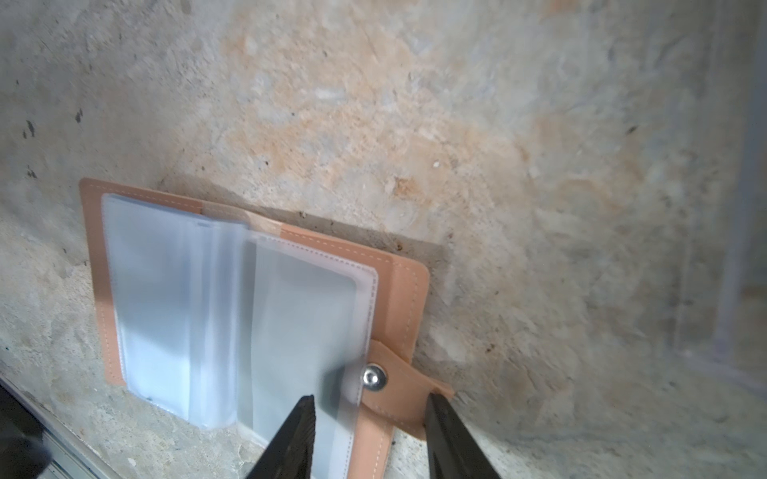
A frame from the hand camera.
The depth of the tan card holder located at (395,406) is 10.1 cm.
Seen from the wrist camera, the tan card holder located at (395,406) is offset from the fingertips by 0.8 cm to the right.
